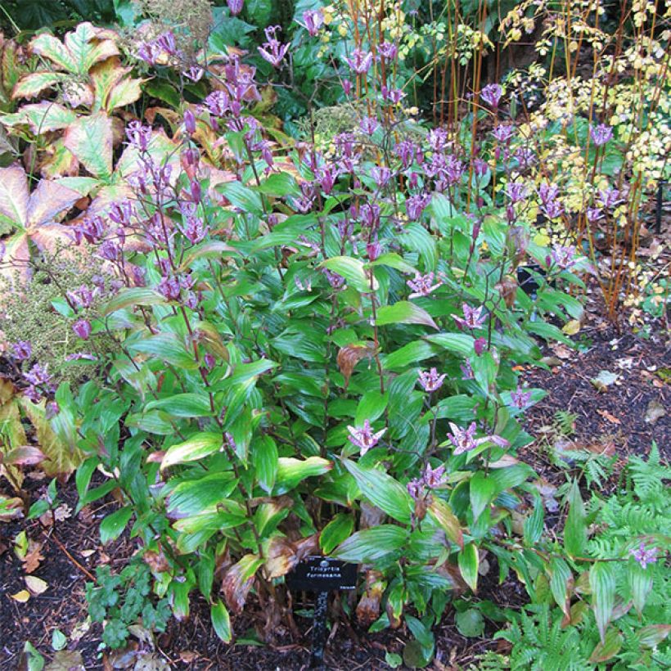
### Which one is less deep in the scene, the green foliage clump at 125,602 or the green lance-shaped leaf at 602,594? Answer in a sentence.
The nearer one is the green lance-shaped leaf.

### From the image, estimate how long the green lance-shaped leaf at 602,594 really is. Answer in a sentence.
It measures roughly 12 centimeters.

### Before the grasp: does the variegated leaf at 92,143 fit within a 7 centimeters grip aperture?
No.

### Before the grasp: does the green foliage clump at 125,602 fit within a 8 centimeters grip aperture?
No.

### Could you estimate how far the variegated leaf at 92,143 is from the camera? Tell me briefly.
Approximately 262 centimeters.

